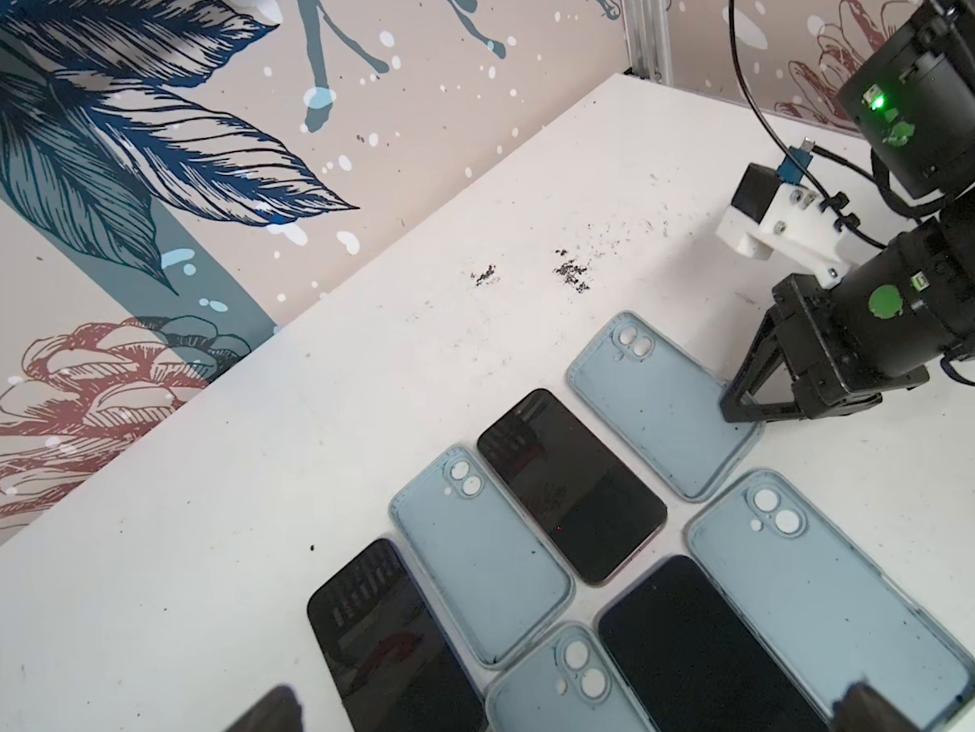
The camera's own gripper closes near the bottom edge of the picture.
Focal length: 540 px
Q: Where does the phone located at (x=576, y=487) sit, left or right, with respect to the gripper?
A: Going by the photo, right.
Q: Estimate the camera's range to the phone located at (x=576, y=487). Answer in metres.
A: Estimated at 0.38 metres.
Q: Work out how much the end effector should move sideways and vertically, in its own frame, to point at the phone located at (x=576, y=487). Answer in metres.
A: The gripper should go 0.01 metres right and 0.14 metres down.
